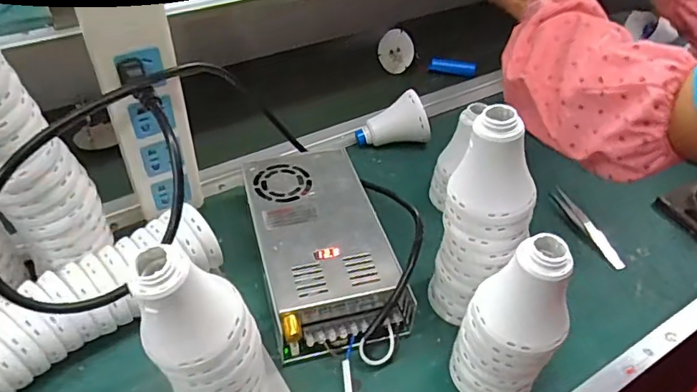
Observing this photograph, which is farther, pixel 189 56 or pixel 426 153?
pixel 189 56

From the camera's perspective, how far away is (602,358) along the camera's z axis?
1.479 feet

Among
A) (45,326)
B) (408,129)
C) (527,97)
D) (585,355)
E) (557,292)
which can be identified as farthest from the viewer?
(408,129)

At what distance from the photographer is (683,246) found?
565mm

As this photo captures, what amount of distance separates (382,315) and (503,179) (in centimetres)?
15.3

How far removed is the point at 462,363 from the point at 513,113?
0.659 feet

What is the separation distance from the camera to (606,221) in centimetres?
57.1

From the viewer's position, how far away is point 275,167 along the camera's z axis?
548 millimetres

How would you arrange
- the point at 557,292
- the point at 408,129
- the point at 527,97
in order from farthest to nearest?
the point at 408,129
the point at 527,97
the point at 557,292

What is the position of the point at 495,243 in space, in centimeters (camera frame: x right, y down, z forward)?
(11.3, 3.7, 40.7)

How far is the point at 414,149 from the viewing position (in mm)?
664

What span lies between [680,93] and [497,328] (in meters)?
0.24

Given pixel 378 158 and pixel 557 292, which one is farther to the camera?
pixel 378 158

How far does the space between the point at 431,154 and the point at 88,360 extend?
1.367 feet

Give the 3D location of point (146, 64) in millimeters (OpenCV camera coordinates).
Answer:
(-154, -101, 404)

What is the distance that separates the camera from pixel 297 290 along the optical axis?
43.9cm

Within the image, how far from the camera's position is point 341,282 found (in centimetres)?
44.5

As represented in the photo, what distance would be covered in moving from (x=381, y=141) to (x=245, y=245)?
0.725 feet

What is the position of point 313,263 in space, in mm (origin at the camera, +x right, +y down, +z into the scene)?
(-31, 58, 457)

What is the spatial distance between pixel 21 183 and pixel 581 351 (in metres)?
0.47

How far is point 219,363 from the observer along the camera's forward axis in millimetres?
335

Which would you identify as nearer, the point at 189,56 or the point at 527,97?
the point at 527,97

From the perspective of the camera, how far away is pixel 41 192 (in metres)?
0.40
